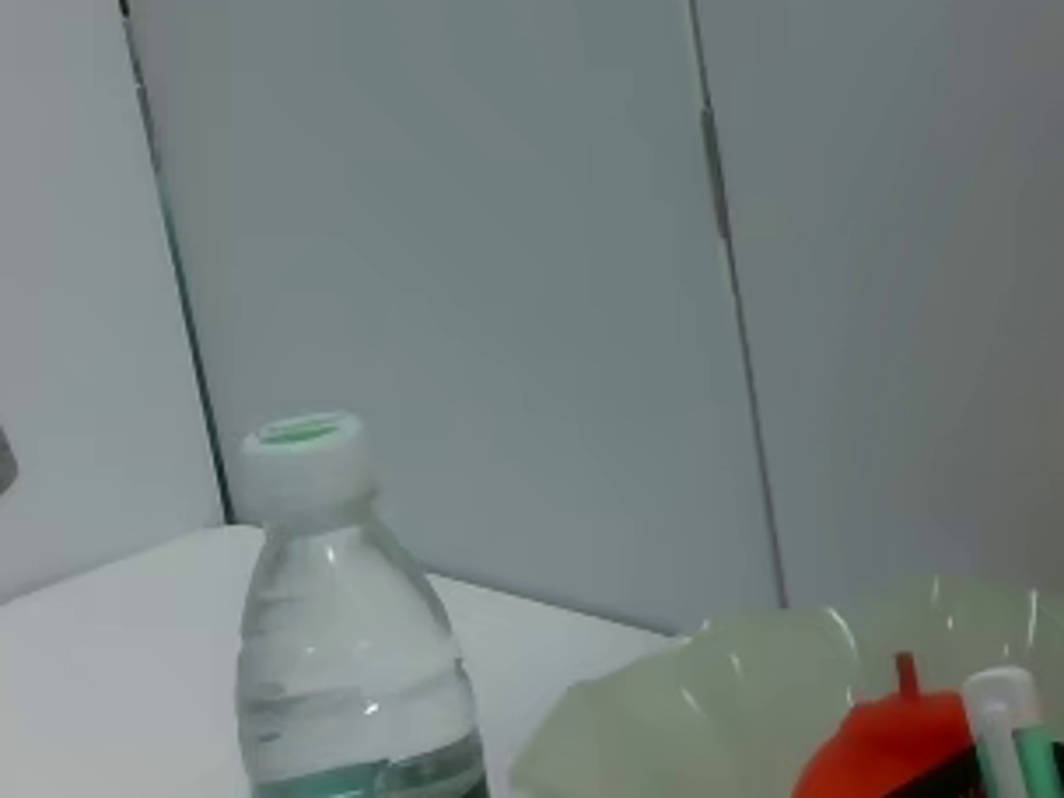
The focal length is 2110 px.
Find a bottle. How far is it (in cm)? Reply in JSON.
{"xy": [355, 708], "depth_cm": 52.1}
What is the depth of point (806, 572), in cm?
76.8
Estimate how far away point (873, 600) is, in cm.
69.0
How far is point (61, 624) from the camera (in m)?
0.97
